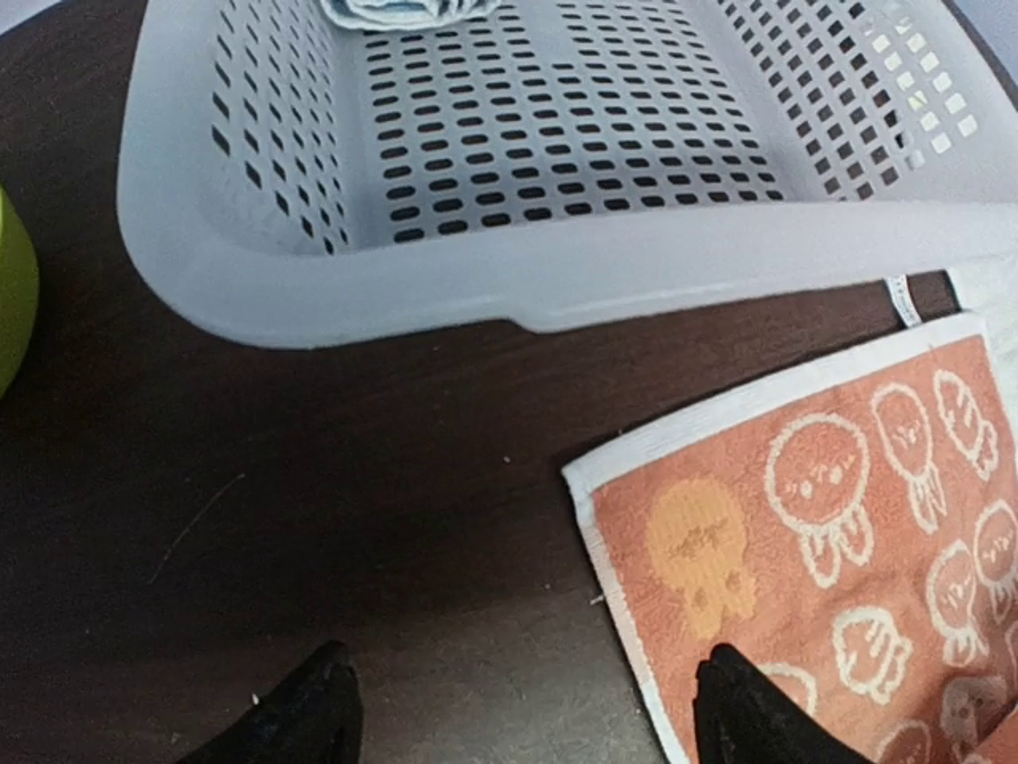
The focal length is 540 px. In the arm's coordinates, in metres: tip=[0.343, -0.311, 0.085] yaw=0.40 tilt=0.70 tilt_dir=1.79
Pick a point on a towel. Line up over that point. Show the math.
Towel: at (818, 518)
Spot straight below the gripper: (492, 620)
Error right in the image ≈ 0.127 m
Error up in the image ≈ 0.030 m
Image right, in the arm's axes = (cos(yaw), sin(yaw)) = (cos(0.40), sin(0.40)) = (0.921, 0.389)
Image up, in the arm's axes = (-sin(yaw), cos(yaw)) = (-0.389, 0.921)
Move = error right × image right + error up × image up = 0.127 × (0.921, 0.389) + 0.030 × (-0.389, 0.921) = (0.105, 0.077) m
New position = tip + move = (0.343, -0.311) + (0.105, 0.077) = (0.448, -0.234) m
Distance to move = √(0.105² + 0.077²) = 0.130 m
Lined up before moving (within 0.02 m)? 0.130 ≥ 0.02, so no
